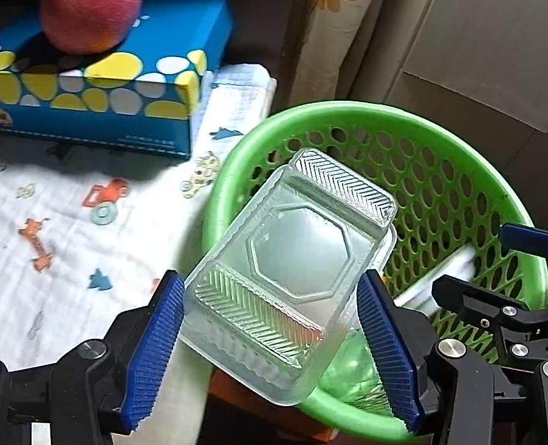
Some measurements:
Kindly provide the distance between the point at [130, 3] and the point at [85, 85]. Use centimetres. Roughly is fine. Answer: The distance is about 7cm.
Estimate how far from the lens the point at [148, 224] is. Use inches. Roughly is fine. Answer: Looks like 11in.
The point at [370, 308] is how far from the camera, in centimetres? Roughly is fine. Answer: Looks like 11cm.
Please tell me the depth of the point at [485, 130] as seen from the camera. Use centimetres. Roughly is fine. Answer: I'd estimate 66cm.
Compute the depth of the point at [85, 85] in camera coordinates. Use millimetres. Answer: It's about 235mm away.
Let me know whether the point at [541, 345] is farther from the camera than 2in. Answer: Yes
